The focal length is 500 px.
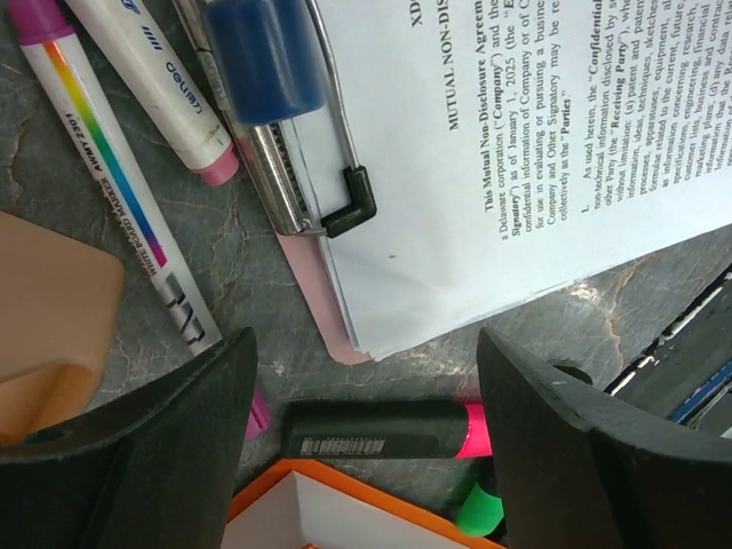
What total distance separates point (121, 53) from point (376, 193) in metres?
0.070

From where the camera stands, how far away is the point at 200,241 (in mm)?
142

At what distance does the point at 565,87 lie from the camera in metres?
0.140

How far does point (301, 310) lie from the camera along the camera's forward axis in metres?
0.165

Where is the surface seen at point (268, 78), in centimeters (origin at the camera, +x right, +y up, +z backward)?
(-2.0, 3.9, -9.9)

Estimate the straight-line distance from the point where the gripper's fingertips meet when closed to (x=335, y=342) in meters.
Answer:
0.027

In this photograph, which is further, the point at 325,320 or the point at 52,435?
the point at 325,320

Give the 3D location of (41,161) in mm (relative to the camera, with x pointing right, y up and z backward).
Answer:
(-78, 27, -119)

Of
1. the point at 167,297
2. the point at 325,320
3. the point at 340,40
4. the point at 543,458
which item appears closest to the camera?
the point at 543,458

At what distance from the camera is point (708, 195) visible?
6.96 inches

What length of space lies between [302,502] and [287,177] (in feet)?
0.413

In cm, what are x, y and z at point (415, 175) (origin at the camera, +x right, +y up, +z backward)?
(1.4, 2.8, -14.2)

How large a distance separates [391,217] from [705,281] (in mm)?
160

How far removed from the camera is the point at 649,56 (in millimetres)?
141

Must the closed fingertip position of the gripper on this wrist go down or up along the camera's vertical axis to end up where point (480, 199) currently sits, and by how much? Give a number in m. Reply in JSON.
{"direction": "up", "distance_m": 0.042}

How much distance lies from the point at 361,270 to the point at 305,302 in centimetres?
2.3

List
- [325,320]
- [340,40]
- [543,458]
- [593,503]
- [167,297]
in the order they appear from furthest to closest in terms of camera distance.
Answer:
[325,320] → [167,297] → [340,40] → [543,458] → [593,503]

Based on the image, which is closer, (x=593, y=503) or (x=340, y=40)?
(x=593, y=503)

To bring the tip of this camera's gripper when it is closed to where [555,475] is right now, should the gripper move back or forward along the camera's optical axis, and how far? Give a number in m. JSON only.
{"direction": "back", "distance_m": 0.064}

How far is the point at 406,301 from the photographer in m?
0.166

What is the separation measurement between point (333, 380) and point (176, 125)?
10.9 cm

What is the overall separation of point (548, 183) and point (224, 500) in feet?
0.425

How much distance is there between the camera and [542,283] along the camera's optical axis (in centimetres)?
18.0

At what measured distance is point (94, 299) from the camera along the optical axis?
11.9 centimetres

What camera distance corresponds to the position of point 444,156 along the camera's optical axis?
0.141 meters

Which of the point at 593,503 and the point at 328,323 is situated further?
the point at 328,323

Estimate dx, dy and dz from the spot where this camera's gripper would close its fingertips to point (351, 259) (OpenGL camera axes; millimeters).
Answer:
(-4, 24, -2)
